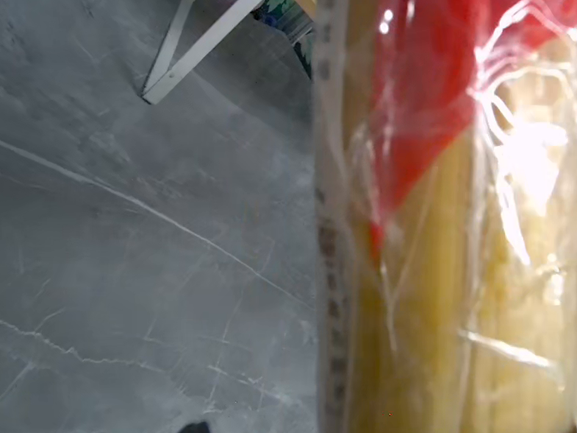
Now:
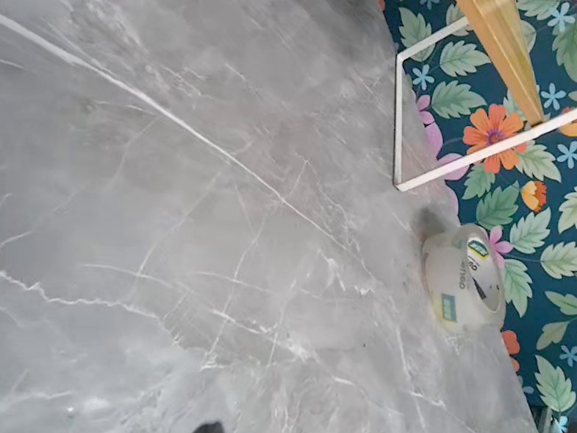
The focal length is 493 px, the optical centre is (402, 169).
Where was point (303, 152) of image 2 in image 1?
[270, 235]
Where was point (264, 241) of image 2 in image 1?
[244, 309]
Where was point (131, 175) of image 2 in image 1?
[133, 263]
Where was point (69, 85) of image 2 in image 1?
[82, 199]
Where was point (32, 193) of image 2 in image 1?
[63, 280]
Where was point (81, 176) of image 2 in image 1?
[97, 265]
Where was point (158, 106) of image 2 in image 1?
[149, 208]
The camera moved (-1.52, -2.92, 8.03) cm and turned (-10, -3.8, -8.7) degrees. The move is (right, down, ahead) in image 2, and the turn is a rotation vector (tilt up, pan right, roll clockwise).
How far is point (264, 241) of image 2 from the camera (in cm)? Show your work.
Same point in image 1: (244, 309)
Lens distortion: small, but non-square pixels can throw off triangulation
Depth by eye ≈ 32.5 cm
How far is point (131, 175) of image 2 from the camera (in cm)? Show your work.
Same point in image 1: (133, 263)
Lens distortion: small, but non-square pixels can throw off triangulation
Depth by eye ≈ 25.8 cm
